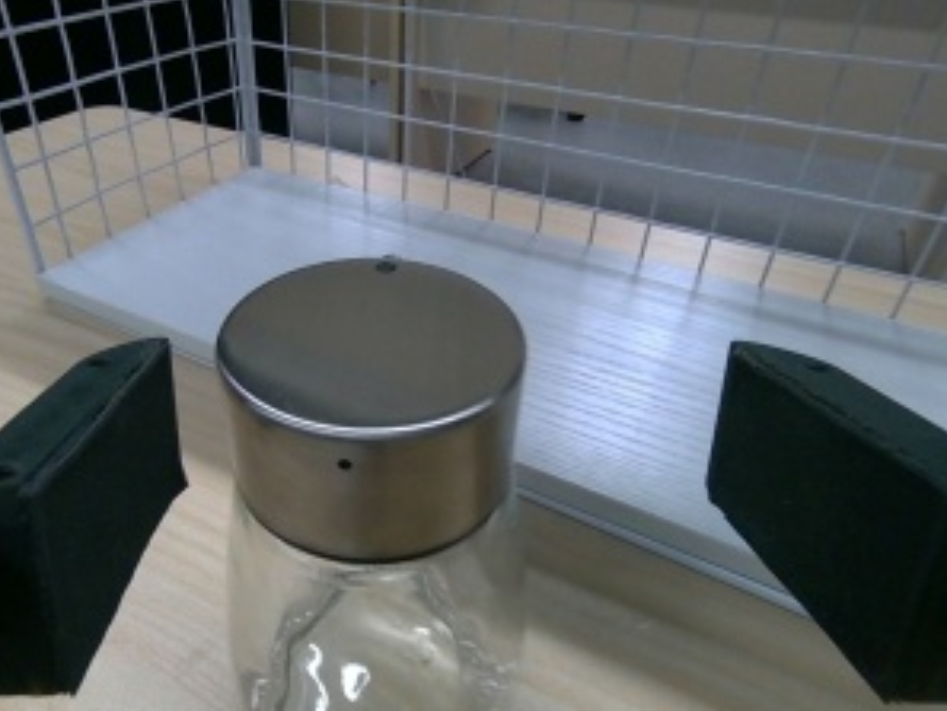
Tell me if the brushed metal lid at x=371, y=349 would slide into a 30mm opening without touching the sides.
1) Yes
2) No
2) No

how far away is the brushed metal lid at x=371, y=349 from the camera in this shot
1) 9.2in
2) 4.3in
2) 4.3in

